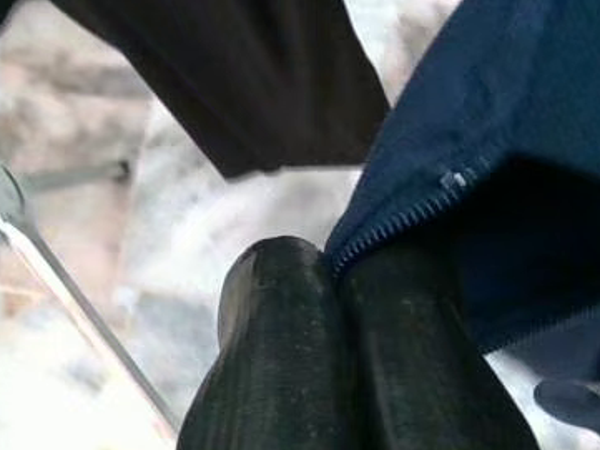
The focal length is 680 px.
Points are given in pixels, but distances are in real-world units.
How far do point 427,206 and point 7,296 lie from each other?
0.98 meters

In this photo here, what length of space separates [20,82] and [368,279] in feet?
3.93

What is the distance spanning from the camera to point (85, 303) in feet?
2.21

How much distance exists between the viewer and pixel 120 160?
0.98 m

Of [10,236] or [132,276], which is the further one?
[132,276]

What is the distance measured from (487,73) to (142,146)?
96.4 cm

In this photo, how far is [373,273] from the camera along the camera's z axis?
7.5 cm

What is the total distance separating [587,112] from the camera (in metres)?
0.08

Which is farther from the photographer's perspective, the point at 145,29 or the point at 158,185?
the point at 158,185

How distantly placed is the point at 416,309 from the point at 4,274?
1.00 metres

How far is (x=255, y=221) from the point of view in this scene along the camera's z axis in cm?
89.2

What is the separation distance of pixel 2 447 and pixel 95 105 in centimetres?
52.9

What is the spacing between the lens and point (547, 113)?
7.5 cm

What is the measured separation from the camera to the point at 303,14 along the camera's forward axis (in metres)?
0.44

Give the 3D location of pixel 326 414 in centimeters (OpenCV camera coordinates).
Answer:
(0.2, 1.7, 5.9)

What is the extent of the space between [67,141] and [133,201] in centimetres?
18.3

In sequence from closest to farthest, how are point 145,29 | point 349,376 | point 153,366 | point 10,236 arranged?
point 349,376 < point 145,29 < point 10,236 < point 153,366

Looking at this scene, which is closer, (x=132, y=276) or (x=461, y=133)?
(x=461, y=133)

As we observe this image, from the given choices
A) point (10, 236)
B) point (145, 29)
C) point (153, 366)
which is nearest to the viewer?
point (145, 29)

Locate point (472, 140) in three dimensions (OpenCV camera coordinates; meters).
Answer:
(0.019, -0.009, 0.075)

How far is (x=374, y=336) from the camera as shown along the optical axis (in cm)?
6.7

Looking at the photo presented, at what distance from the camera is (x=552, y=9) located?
7.6 centimetres

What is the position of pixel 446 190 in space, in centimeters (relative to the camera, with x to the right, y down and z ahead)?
(1.6, -0.4, 7.5)
